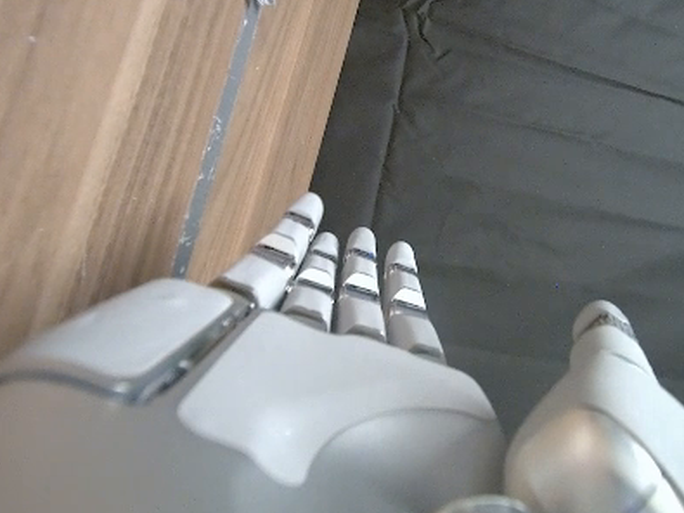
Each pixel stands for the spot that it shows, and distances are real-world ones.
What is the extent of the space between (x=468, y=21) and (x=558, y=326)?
478 mm

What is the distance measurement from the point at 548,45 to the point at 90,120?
0.66 m

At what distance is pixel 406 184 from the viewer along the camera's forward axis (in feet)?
1.91

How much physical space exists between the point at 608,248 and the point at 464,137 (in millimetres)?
289

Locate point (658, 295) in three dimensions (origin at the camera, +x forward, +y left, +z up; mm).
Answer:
(547, -520, -61)

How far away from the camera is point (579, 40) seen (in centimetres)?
57.8

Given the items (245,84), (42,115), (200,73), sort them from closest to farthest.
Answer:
(42,115), (200,73), (245,84)

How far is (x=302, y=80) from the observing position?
42.0 cm

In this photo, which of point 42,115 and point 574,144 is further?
point 574,144

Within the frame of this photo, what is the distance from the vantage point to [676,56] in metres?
0.56

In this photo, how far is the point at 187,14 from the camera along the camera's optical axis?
206mm

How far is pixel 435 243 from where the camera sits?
575 mm

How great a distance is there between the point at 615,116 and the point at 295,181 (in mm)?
533

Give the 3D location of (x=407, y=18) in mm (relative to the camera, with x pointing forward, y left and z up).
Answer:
(598, -107, 352)

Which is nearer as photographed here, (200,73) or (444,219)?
(200,73)

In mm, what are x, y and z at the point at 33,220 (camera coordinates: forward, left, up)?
(156, 103, 12)

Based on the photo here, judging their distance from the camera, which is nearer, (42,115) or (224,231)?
(42,115)

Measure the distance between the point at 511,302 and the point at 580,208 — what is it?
185 mm

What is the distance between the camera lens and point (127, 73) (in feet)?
0.58

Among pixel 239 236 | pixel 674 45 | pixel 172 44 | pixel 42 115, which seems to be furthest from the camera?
pixel 674 45

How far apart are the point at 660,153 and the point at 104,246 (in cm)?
75.3

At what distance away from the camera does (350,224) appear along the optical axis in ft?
1.92

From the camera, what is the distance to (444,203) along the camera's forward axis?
577 mm
